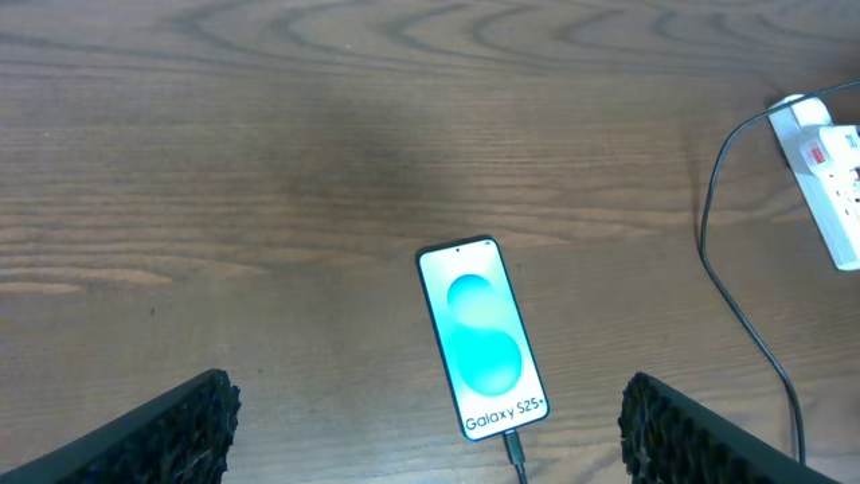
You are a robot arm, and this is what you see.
Prompt: Is the phone @ x=485, y=348 more than 1.6 inches in width?
A: No B: Yes
Response: B

Prompt: From the camera's point of view, which is nearer: the white adapter @ x=820, y=143 or the phone @ x=485, y=348?
A: the white adapter B: the phone
Response: B

